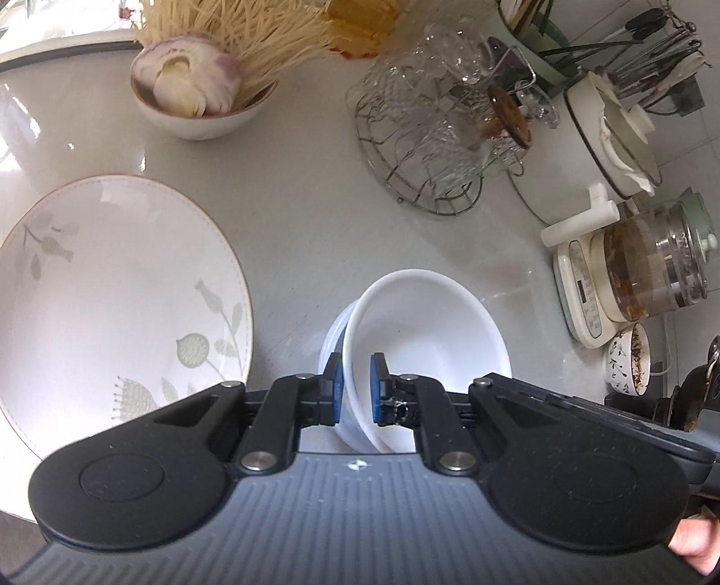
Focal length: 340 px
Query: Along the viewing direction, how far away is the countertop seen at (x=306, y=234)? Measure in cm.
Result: around 27.1 cm
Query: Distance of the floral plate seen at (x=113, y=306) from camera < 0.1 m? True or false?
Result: false
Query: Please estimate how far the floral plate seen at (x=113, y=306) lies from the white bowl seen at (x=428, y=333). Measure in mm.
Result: around 213 mm
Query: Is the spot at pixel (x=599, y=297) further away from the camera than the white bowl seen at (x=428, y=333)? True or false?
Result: true
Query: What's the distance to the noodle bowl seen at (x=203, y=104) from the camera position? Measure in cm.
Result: around 17.6 cm
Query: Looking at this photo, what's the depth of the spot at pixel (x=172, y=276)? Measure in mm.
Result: around 194 mm
